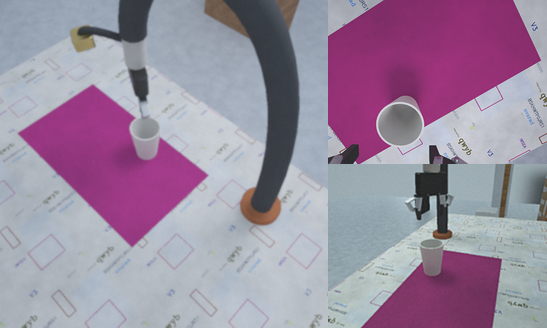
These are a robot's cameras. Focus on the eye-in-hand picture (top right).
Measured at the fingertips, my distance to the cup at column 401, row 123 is 15.1 centimeters.
